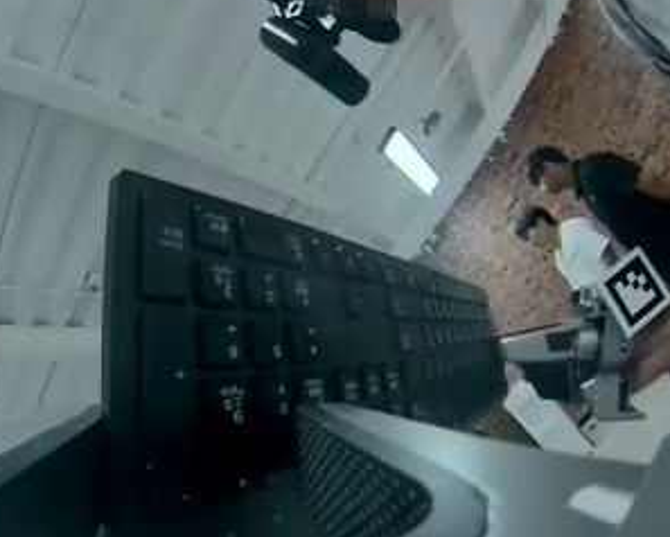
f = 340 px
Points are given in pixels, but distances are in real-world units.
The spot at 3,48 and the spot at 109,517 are 1573mm apart.
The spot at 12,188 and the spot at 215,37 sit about 1229mm from each other.
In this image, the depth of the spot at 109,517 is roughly 61mm.
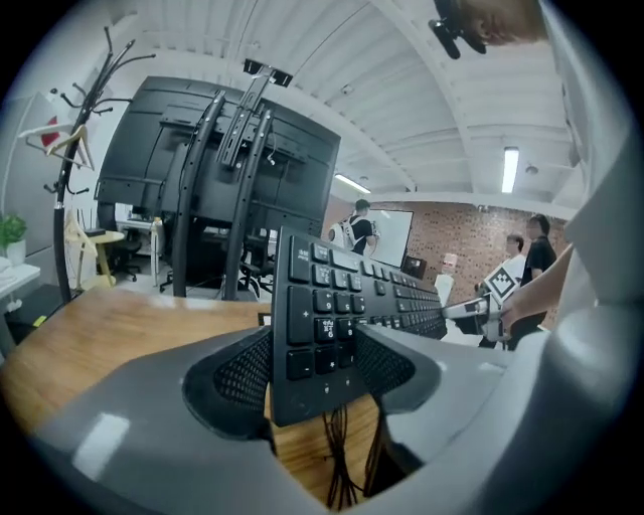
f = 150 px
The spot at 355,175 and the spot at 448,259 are 2966mm apart.
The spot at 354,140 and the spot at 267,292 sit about 2946mm from each other.
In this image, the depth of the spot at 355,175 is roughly 3676mm.
